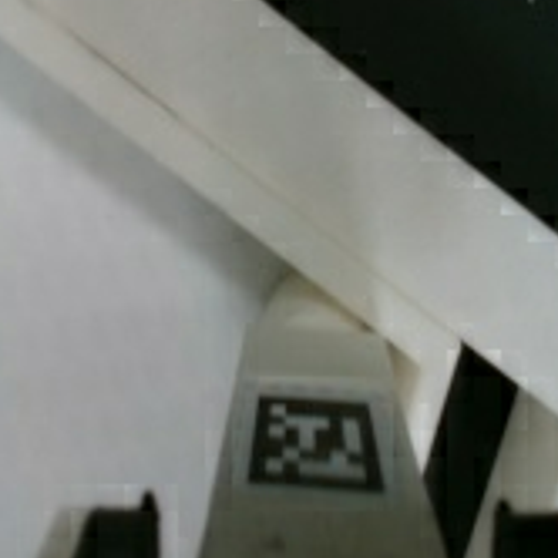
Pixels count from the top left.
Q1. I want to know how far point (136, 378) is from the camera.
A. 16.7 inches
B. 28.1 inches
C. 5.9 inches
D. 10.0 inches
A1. C

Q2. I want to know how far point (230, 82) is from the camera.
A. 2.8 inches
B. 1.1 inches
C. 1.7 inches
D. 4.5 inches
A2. D

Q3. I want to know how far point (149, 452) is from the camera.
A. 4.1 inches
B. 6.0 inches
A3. B

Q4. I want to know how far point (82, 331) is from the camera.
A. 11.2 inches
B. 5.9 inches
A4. B

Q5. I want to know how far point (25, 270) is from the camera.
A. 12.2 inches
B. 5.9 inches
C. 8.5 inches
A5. B

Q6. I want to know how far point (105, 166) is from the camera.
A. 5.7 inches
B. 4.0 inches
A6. A

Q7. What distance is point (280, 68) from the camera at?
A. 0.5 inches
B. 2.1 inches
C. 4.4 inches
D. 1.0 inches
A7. C

